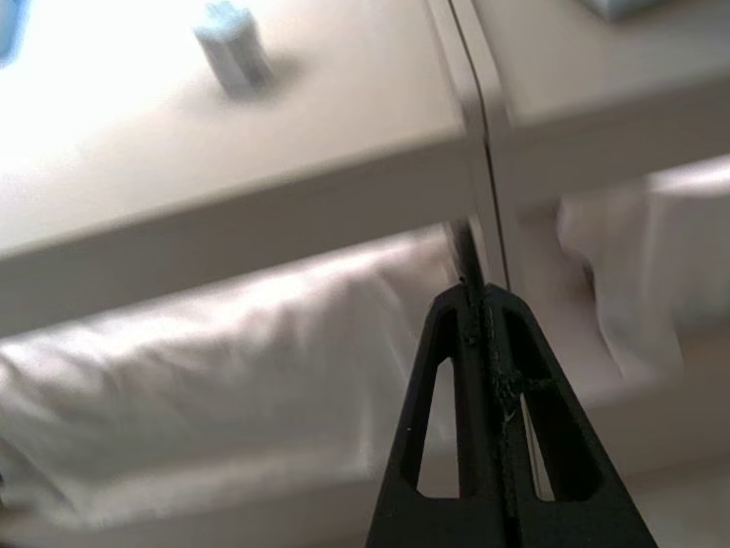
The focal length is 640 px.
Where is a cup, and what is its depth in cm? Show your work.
Position in the image: (230, 49)
Edge pixels: (208, 60), (258, 35)
Size in pixels = √((258 - 208)² + (60 - 35)²) = 56 px
Physical size ≈ 4.6 cm
Depth = focal length · physical size / size in pixels = 640 · 4.6 / 56 = 52.6 cm
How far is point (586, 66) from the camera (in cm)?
48.2
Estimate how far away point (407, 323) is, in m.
0.815
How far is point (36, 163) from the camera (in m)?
0.555
